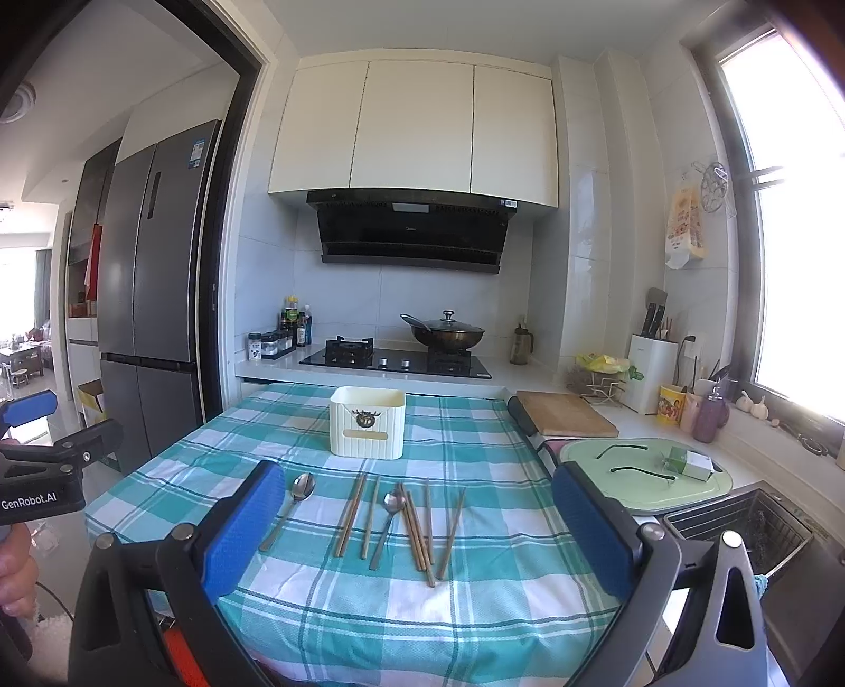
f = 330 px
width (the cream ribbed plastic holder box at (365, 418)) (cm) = 15.8
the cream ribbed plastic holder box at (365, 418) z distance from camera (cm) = 66.7
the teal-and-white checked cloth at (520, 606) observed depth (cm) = 30.7
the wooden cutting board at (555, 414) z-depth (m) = 0.808
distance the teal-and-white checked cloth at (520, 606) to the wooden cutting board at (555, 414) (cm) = 58.2
